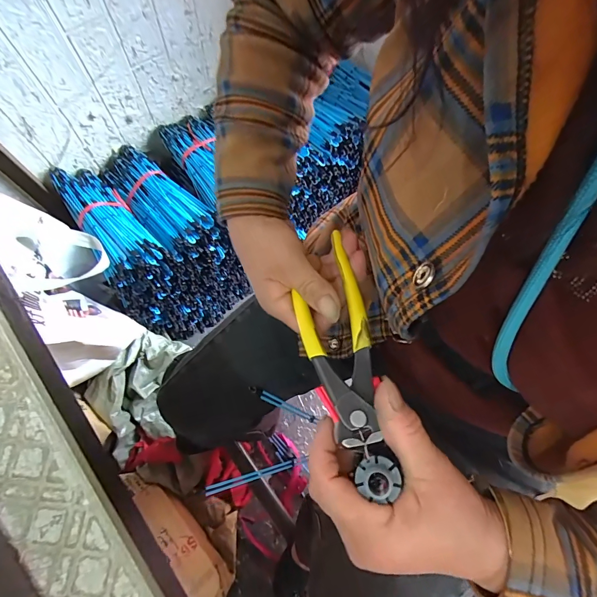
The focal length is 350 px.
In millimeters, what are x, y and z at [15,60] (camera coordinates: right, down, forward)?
(-447, -376, 547)

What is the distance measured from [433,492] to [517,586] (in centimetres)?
6.9

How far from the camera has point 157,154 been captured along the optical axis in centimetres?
84.0

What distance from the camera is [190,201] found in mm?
699

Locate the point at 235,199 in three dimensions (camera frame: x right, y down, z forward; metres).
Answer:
(-0.050, -0.078, 0.272)

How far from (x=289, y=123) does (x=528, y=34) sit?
0.189 meters

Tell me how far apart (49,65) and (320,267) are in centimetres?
63.7

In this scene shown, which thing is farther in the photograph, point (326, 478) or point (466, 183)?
point (326, 478)

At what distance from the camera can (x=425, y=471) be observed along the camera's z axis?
0.186 m

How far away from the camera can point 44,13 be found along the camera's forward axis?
52.7cm

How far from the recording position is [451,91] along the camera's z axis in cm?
14.6

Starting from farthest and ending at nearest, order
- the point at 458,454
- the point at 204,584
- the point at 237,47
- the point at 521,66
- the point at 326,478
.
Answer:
the point at 204,584
the point at 458,454
the point at 237,47
the point at 326,478
the point at 521,66

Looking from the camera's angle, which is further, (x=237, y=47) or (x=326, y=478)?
(x=237, y=47)

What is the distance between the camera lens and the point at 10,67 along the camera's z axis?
548mm

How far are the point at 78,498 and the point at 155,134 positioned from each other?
81.0 centimetres

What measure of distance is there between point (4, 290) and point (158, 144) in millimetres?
658

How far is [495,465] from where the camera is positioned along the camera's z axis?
34.6 cm

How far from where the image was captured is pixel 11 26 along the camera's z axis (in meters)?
0.515

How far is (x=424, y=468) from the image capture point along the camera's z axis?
18.6 cm

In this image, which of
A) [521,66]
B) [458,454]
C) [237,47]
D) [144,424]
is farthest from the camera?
[144,424]

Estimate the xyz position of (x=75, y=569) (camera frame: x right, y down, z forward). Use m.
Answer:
(-0.119, 0.145, 0.185)

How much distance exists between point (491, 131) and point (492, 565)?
0.218 meters

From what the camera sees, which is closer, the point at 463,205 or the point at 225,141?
the point at 463,205
